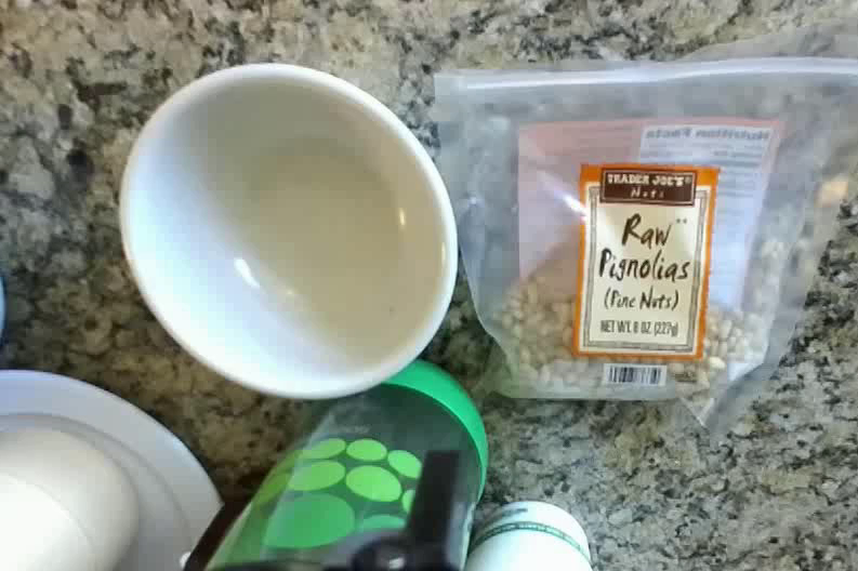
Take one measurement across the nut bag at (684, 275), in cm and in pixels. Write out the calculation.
Real span ≈ 16.1 cm
Edges: (660, 62), (701, 422)
Span in pixels = √((701 − 660)² + (422 − 62)²) = 362 px
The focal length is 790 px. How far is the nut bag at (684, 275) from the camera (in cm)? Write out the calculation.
Distance from the camera = focal length × real span / span in pixels = 790 × 16.1 / 362 = 35.1 cm
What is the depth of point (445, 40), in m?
0.34
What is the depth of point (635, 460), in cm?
41.2
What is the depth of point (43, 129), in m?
0.36
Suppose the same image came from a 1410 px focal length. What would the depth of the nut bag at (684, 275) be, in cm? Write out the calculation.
Distance from the camera = focal length × real span / span in pixels = 1410 × 16.1 / 362 = 62.7 cm
